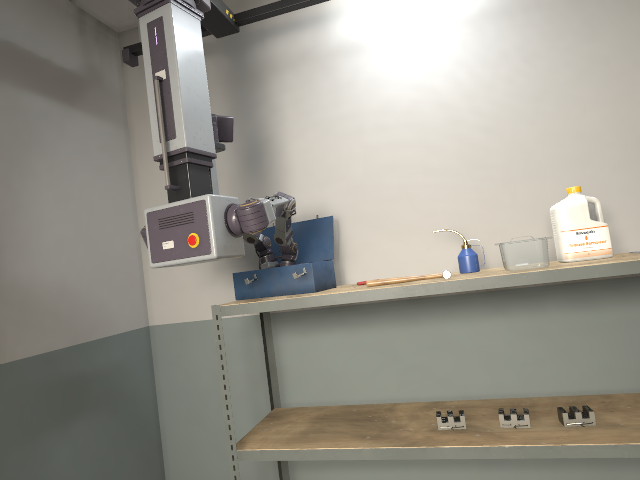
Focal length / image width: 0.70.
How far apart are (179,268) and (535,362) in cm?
172.5

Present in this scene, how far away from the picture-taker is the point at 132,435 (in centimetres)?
215.5

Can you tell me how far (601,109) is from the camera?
1830 millimetres

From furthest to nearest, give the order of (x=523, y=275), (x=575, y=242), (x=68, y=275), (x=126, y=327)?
1. (x=126, y=327)
2. (x=68, y=275)
3. (x=575, y=242)
4. (x=523, y=275)

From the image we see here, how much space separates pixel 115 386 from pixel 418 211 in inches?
63.23

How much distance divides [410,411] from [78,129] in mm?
1948

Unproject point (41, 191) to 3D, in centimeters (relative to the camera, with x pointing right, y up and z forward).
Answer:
(-114.1, 19.9, 185.2)

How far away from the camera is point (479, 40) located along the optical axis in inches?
77.24

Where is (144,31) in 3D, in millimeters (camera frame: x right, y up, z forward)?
(-604, 717, 1556)

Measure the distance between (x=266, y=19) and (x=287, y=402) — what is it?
187.3cm

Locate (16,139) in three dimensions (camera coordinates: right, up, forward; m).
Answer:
(-1.191, 0.394, 1.774)

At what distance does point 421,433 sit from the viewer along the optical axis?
64.80 inches

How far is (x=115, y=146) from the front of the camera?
7.622 feet

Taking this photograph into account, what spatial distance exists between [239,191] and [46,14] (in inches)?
44.84

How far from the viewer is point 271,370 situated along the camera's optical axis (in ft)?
7.179

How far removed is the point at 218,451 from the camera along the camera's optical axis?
2.261m

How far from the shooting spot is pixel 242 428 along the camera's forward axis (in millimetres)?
2228

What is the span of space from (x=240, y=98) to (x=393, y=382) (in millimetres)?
1551

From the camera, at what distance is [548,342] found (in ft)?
6.124

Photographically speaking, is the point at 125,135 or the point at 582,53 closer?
the point at 582,53

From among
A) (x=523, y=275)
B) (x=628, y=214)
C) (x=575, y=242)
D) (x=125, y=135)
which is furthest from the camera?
(x=125, y=135)

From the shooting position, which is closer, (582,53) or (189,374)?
(582,53)

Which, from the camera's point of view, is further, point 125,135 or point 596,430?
point 125,135
